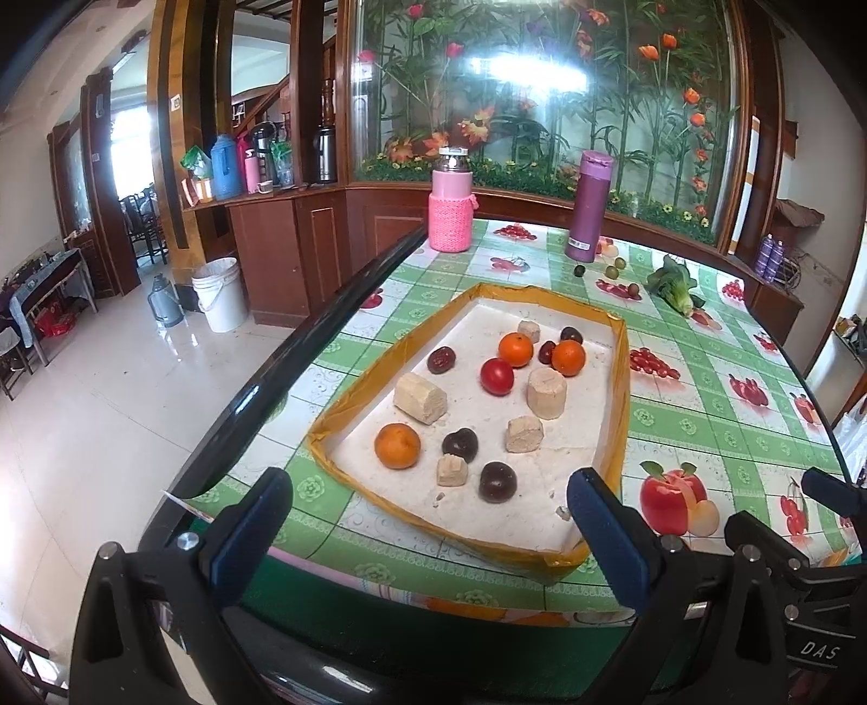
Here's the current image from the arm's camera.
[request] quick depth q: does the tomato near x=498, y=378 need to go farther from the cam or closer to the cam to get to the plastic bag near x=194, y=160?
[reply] farther
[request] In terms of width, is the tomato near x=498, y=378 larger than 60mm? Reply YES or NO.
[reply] NO
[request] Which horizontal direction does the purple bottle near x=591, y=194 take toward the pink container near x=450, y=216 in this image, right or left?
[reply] left
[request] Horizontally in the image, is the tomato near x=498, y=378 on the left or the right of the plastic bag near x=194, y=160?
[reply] right
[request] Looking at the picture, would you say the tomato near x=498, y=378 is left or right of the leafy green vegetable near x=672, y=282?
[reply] left
